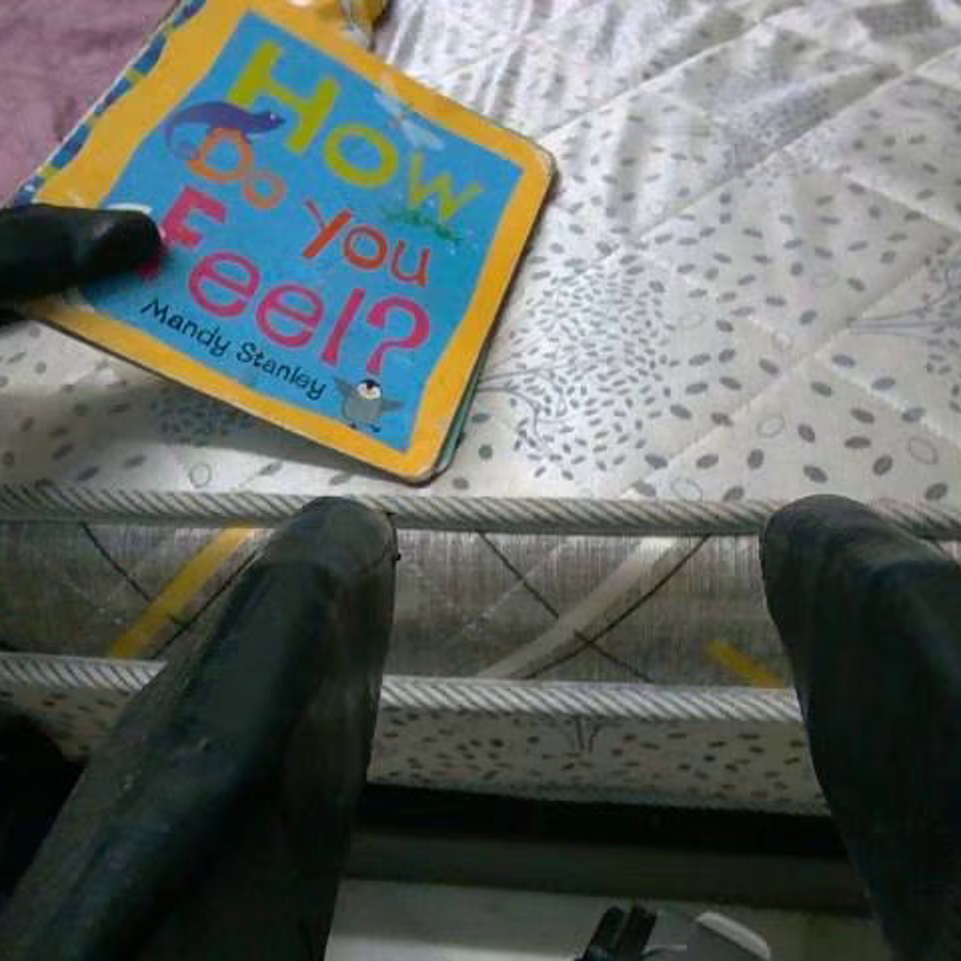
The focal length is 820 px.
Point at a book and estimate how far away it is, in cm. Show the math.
Position in the image: (347, 215)
Edge pixels: (81, 124), (497, 307)
Apparent size = sqrt((497 - 81)**2 + (307 - 124)**2) = 454 px
Actual size ~ 16.5 cm
Distance = focal length * actual size / apparent size = 820 * 16.5 / 454 = 29.8 cm
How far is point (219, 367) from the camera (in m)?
0.288
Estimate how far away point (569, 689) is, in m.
0.298
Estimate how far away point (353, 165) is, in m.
0.336
